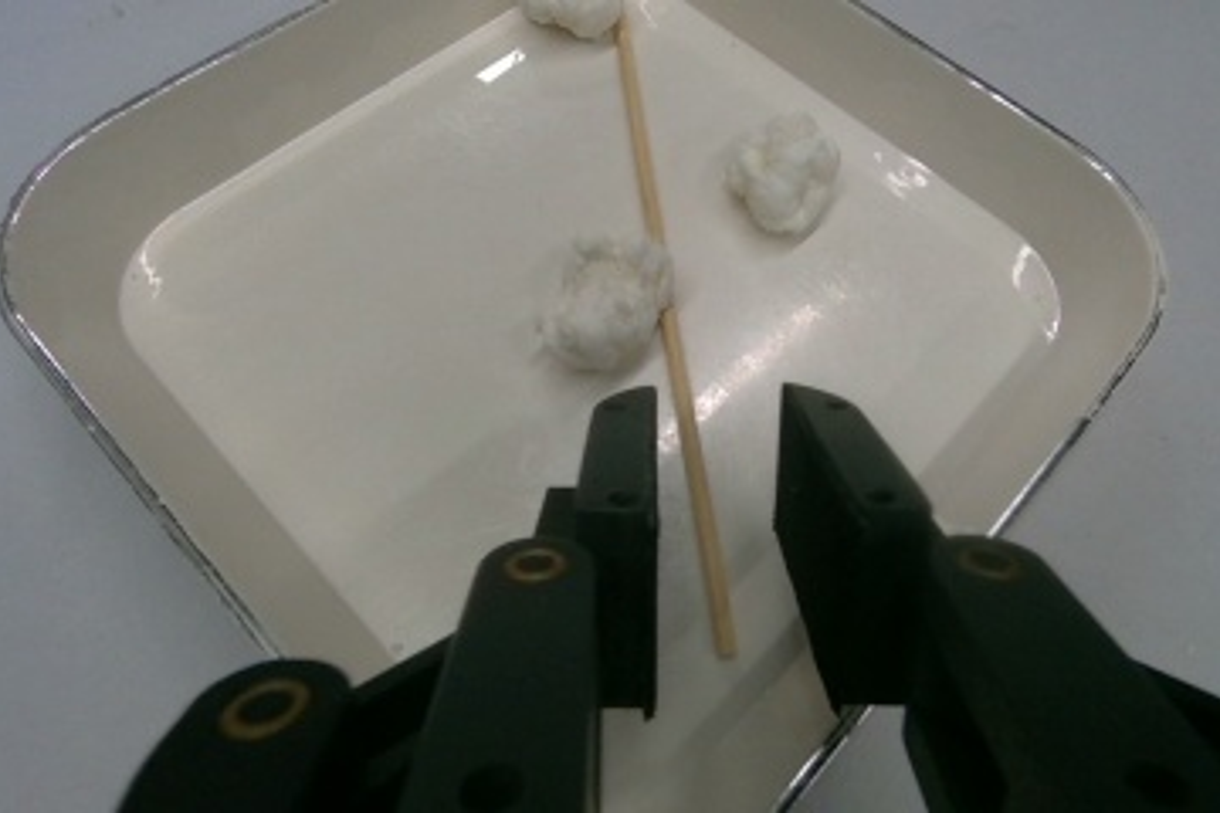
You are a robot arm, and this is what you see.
Q: teleop here, will the white puffy ball at (781, 174) fit between the pads at 8 mm open? True or false?
A: False.
Q: Checking: how far is the thin wooden skewer from my camera right now?
A: 116 mm.
